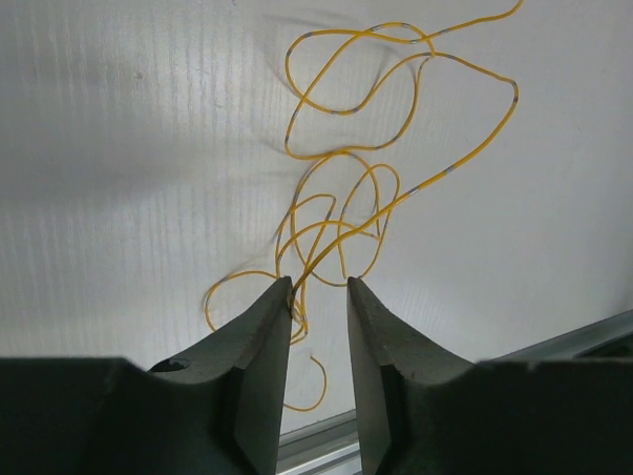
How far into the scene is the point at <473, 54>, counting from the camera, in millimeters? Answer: 238 millimeters
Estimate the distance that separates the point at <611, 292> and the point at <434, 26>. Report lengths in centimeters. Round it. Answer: 43 centimeters
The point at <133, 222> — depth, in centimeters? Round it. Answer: 18 centimeters
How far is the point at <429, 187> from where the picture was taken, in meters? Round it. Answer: 0.26 meters
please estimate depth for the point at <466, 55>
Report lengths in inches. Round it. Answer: 9 inches
